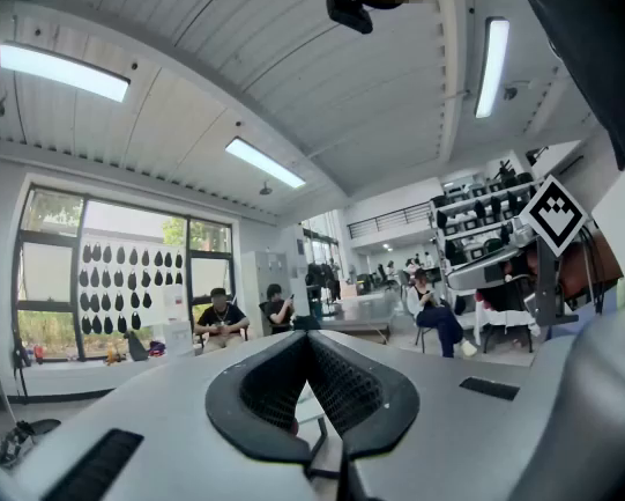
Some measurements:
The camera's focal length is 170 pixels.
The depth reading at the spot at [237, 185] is 2.7 m.
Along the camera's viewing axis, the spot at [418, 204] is 5.1 m out.
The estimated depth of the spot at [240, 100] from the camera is 1.1 m.
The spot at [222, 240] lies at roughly 3.3 m from the camera.
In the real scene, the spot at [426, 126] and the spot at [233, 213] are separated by 3.6 m, point to point.
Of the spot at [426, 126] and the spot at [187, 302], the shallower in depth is the spot at [426, 126].
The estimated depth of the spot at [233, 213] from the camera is 3.2 m.
